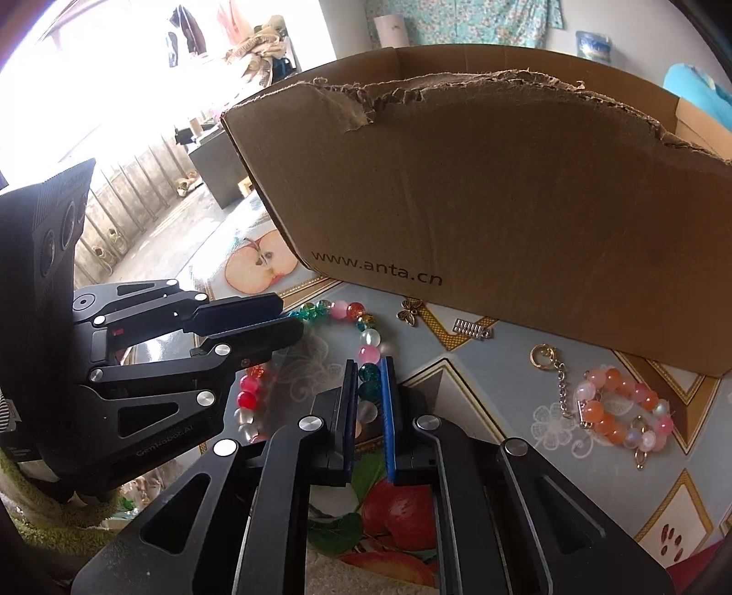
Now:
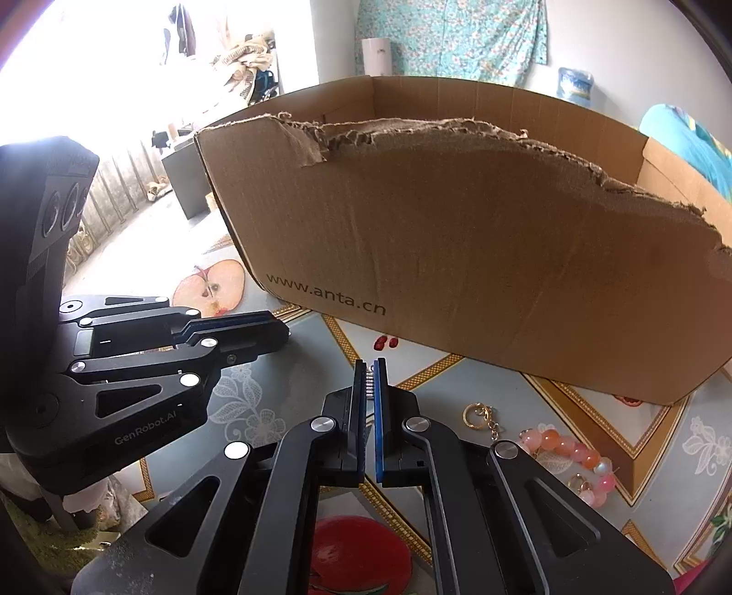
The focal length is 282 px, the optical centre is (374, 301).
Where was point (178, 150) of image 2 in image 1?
[204, 143]
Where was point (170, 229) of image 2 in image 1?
[204, 220]
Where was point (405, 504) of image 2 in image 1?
hidden
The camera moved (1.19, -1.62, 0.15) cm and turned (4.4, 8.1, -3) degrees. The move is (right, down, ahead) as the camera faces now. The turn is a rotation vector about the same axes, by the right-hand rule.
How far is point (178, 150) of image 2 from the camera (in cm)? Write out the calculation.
In image 1: (204, 143)
Lens distortion: too large to triangulate
Depth by eye ≈ 99.8 cm
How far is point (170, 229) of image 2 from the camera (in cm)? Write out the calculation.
In image 1: (204, 220)
Lens distortion: too large to triangulate
Depth by eye ≈ 125.2 cm
